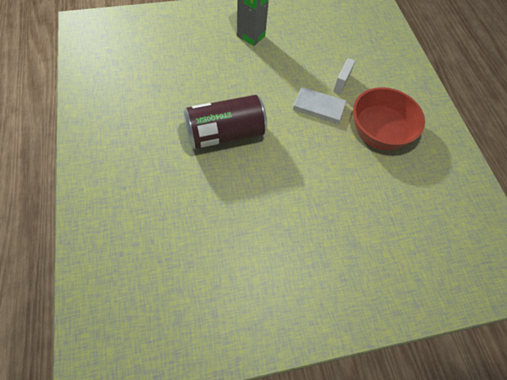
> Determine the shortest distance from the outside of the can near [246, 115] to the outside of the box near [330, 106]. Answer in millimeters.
66 mm
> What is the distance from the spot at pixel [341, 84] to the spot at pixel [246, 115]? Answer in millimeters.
201 mm
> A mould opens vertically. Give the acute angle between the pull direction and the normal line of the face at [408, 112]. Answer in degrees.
68 deg
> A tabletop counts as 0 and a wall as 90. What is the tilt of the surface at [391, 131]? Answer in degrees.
0 deg
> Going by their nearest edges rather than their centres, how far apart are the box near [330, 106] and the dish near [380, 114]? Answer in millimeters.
20 mm
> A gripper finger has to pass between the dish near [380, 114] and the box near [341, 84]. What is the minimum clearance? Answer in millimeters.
37 mm
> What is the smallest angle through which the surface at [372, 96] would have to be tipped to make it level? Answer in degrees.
71 deg
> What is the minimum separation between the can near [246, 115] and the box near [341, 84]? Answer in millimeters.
151 mm
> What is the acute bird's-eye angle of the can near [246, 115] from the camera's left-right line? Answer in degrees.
16 deg
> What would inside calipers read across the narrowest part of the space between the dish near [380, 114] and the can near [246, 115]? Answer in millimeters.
145 mm
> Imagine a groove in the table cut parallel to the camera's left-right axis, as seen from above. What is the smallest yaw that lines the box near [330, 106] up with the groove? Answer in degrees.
20 deg
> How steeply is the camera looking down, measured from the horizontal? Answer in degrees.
62 deg
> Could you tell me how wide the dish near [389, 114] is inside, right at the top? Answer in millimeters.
110 mm
